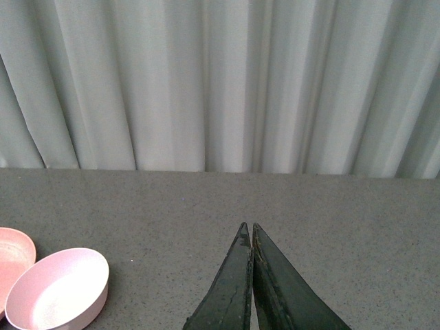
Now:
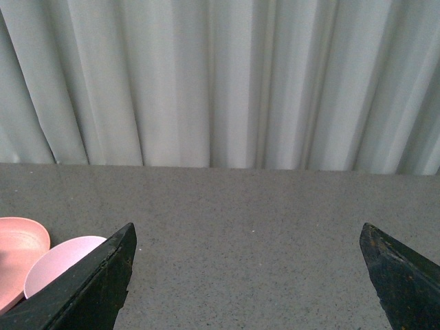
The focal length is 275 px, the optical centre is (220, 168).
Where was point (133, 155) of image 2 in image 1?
[125, 159]
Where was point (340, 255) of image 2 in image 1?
[340, 265]
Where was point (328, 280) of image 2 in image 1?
[328, 292]
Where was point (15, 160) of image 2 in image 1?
[2, 165]
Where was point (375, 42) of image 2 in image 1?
[375, 43]
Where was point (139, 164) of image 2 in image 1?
[132, 168]
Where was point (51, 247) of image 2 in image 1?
[37, 259]
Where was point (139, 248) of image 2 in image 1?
[130, 259]
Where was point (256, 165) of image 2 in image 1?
[253, 168]
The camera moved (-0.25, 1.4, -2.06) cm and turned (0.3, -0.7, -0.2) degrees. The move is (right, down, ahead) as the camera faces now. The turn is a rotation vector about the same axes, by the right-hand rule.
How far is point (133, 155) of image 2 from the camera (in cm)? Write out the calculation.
Same point in image 1: (125, 159)
Lens distortion: small
Corrected for the turn = (125, 159) rotated by (-0.3, 0.7, 0.2) degrees = (129, 160)
Parallax in y = 160 - 155 = 5 px, too small to triangulate
Estimated depth ≈ 70.3 cm
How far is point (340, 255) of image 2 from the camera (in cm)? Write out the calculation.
Same point in image 1: (340, 265)
Lens distortion: small
Corrected for the turn = (340, 265) rotated by (-0.3, 0.7, 0.2) degrees = (344, 268)
Parallax in y = 268 - 255 = 13 px
Pixels from centre = 268 - 168 = 100 px
Depth = (focal length * move down - pixels from centre * move ahead) / parallax = (275 * 1.4 - 100 * (-2.06)) / 13 = (385 - (-206)) / 13 = 591 / 13 = 45.5 cm
